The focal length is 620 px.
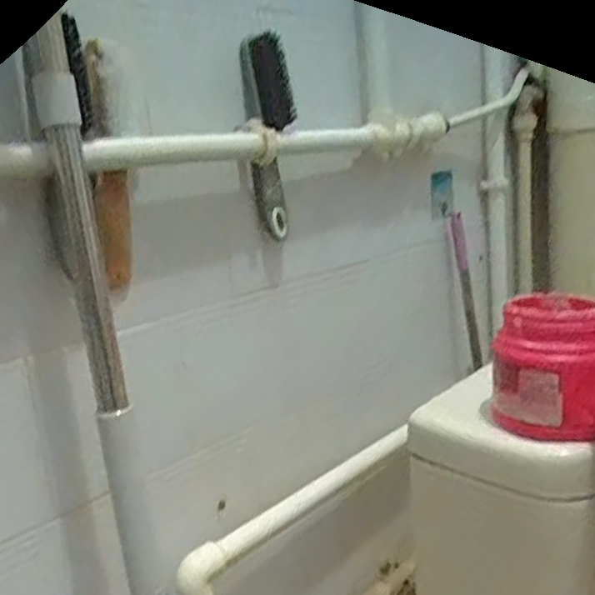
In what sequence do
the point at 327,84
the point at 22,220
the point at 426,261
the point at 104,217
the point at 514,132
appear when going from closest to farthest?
the point at 22,220 < the point at 104,217 < the point at 327,84 < the point at 426,261 < the point at 514,132

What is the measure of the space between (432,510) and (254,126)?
430 millimetres

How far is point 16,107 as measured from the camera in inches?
19.59

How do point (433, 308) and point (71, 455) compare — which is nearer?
point (71, 455)

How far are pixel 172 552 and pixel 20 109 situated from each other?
424 millimetres

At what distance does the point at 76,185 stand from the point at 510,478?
428 mm

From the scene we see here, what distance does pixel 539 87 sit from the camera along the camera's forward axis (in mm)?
1030

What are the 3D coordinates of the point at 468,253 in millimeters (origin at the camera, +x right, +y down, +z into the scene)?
(278, -71, 1003)

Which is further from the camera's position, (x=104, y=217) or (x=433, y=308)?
(x=433, y=308)

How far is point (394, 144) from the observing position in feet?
2.805

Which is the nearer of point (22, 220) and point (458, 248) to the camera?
point (22, 220)

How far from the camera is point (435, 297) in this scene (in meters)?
0.989

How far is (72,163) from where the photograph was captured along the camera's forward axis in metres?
0.465

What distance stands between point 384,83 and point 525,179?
17.92 inches

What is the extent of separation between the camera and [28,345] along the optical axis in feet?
1.677

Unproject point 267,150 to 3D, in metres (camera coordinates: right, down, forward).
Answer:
(-0.030, -0.151, 0.633)

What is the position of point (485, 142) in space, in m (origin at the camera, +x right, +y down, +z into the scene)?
(0.310, -0.255, 1.016)

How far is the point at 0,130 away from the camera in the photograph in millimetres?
501

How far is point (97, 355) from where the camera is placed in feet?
1.614

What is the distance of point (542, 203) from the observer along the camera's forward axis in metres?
1.031

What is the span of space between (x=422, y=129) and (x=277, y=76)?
271 mm

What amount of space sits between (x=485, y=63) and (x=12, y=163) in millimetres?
729

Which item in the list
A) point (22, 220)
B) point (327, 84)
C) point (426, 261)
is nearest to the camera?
point (22, 220)
